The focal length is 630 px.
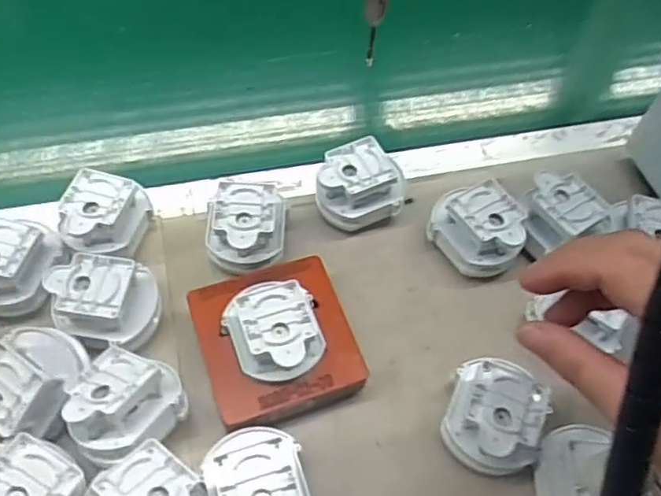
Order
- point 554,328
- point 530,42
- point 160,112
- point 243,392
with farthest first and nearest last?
point 160,112 > point 530,42 > point 243,392 > point 554,328

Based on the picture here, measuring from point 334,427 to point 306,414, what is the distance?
20mm

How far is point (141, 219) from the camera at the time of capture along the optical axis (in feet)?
1.532

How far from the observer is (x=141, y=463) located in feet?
1.174

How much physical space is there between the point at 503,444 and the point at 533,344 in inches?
4.10

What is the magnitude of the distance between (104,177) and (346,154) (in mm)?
181

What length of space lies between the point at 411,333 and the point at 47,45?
0.587 meters

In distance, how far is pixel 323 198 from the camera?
19.33 inches

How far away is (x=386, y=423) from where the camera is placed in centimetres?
42.6

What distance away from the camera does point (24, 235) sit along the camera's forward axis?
0.426 m

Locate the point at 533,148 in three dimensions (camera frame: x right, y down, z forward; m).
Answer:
(0.175, -0.086, 0.549)

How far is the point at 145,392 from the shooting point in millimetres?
367

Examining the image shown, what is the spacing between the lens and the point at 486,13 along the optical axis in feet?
2.184

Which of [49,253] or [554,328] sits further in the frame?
[49,253]

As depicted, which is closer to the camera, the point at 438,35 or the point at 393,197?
the point at 393,197

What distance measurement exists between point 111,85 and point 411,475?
23.91 inches

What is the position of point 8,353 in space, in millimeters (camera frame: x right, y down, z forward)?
(-195, 64, 374)

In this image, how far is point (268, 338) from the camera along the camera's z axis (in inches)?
15.41

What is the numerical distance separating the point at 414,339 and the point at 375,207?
10.6 centimetres

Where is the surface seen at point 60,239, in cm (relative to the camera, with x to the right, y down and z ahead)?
(-19.5, -0.6, 44.7)

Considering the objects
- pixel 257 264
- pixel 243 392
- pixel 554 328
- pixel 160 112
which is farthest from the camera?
pixel 160 112

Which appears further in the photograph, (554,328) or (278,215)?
(278,215)

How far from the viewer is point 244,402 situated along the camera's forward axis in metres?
0.398
